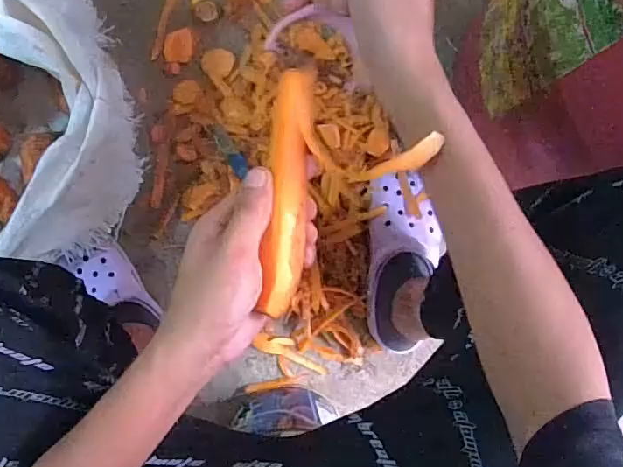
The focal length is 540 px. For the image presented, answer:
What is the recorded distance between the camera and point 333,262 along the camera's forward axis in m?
0.696

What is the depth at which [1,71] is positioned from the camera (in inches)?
25.87

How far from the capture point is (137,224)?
2.296 ft

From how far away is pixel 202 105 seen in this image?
700 millimetres

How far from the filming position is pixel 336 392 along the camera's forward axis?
0.735 m

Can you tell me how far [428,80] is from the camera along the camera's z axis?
0.963 ft

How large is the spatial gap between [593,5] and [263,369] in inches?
23.33

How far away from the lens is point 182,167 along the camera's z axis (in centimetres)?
70.3

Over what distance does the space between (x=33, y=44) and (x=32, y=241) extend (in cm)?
24.5

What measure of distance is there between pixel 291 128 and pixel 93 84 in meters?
0.359

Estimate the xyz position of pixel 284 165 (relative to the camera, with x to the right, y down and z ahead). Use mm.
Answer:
(-15, -41, 322)

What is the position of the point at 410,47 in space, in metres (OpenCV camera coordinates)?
(0.059, -0.105, 0.291)

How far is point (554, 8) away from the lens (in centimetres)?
41.4

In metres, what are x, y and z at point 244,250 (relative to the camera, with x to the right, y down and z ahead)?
(-0.038, 0.010, 0.309)

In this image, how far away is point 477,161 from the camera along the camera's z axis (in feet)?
0.970
